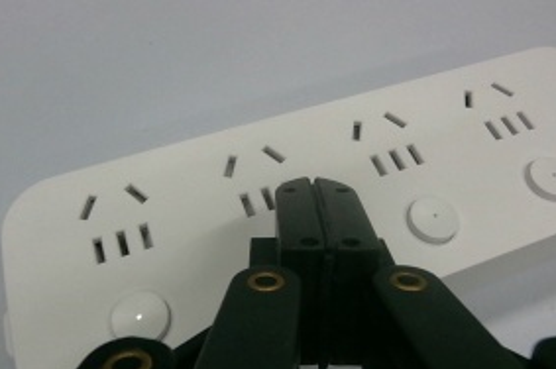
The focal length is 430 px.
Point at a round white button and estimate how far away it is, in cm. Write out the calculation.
Pixel: (433, 216)
Endpoints: (407, 220), (458, 220)
Size in the image = 458 - 407 = 51 px
Actual size ≈ 1.5 cm
Depth = focal length * actual size / size in the image = 430 * 1.5 / 51 = 12.6 cm
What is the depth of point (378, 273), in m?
0.078
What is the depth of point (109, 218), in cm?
12.1
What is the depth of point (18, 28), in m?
0.204
